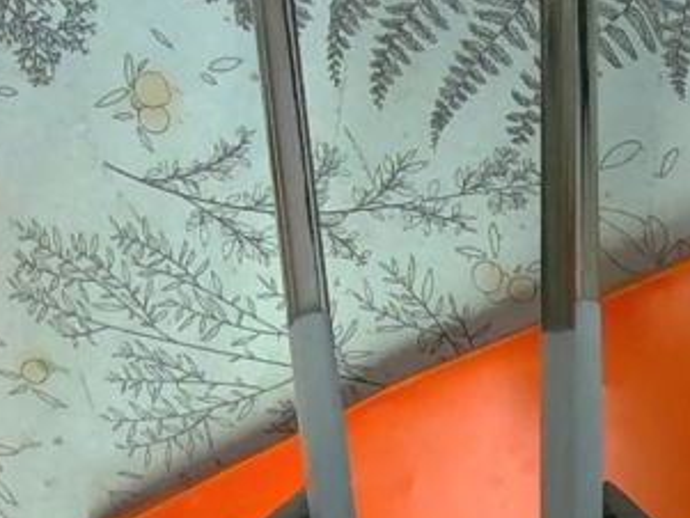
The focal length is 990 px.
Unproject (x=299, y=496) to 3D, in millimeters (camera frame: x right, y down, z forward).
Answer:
(-6, 31, 130)

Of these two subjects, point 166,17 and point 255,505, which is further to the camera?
point 255,505

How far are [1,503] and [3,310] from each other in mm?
65

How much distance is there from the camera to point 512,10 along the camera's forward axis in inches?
10.39

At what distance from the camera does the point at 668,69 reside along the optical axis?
0.260 m

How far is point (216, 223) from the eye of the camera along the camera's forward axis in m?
0.291

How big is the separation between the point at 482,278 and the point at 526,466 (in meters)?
0.060

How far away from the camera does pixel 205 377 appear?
303mm

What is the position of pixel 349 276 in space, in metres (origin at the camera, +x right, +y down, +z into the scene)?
(0.002, 0.005, 0.288)

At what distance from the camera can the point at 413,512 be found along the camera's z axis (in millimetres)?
301

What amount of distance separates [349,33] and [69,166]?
0.088 m

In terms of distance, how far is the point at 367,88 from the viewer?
27.5 centimetres

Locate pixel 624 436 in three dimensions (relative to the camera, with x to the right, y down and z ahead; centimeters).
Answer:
(8.3, 5.3, 28.4)

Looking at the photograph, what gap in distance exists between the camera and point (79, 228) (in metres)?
0.298

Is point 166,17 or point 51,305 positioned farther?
point 51,305

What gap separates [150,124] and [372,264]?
72mm

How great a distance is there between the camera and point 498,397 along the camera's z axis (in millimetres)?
289

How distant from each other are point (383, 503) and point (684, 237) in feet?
0.396

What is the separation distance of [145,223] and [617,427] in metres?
0.149

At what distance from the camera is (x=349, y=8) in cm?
27.1
